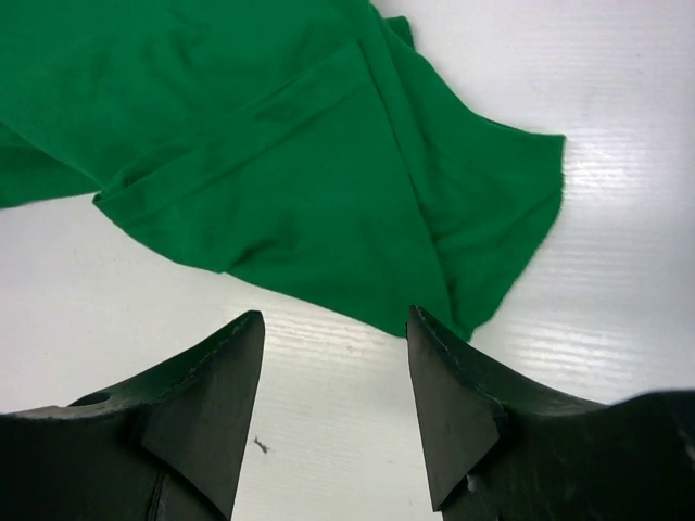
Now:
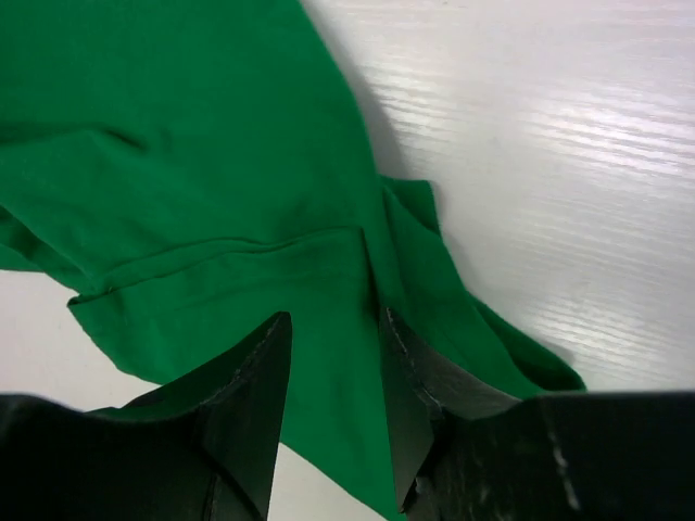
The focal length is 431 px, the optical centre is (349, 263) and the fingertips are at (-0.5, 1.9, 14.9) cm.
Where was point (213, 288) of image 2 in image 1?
[230, 159]
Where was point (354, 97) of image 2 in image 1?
out of view
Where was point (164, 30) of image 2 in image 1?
out of view
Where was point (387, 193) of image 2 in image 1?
[378, 13]
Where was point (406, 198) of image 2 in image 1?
[393, 25]
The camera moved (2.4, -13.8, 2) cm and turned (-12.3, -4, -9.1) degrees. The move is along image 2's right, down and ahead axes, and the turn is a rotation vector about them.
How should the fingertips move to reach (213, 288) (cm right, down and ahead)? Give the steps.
Match in image 1: (230, 159)
Lens distortion: small
Without the rotation = (230, 159) rotated by (12.3, 4, 9.1) degrees = (280, 40)
Parallax in y = 40 - 288 = -248 px
Pixels from centre = 40 - 263 = -223 px
Depth = (focal length × move down - pixels from centre × move ahead) / parallax = (431 × (-13.8) - (-223) × 2) / (-248) = (-5947.8 - (-446)) / (-248) = -5501.8 / (-248) = 22.2 cm
Right of the camera = (x - centre x) × depth / focal length = (213 - 349) × 22.2 / 431 = -7.0 cm
Down from the camera = (y - centre y) × depth / focal length = (288 - 263) × 22.2 / 431 = 1.3 cm
Offset = (right, down, depth) - fingertips = (-7.0, 1.3, 22.2) - (-0.5, 1.9, 14.9) = (-6.5, -0.6, 7.3) cm
Between the fingers? no
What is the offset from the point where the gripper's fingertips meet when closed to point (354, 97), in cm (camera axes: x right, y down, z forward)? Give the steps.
Match in image 1: out of view, so can't triangulate
Estimated depth ≈ 16.3 cm
Right of the camera = (x - centre x) × depth / focal length = (354 - 349) × 16.3 / 431 = 0.2 cm
Down from the camera = (y - centre y) × depth / focal length = (97 - 263) × 16.3 / 431 = -6.3 cm
Offset = (right, down, depth) - fingertips = (0.2, -6.3, 16.3) - (-0.5, 1.9, 14.9) = (0.7, -8.2, 1.4) cm
Between the fingers? no
